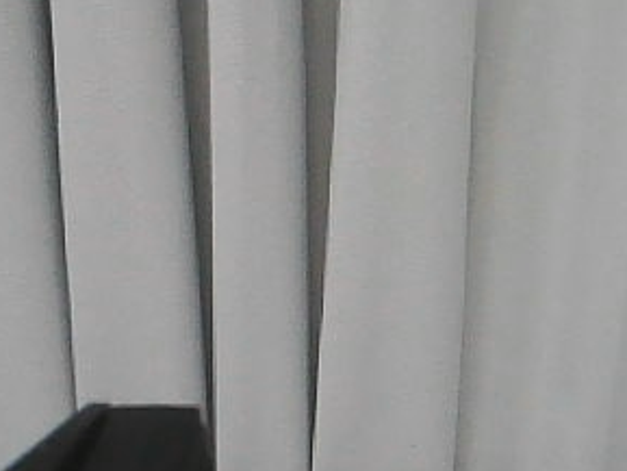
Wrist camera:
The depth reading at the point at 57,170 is 63.3 centimeters.
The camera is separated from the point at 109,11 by 59.5 centimeters.
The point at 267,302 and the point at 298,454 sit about 10.6 centimeters from each other.
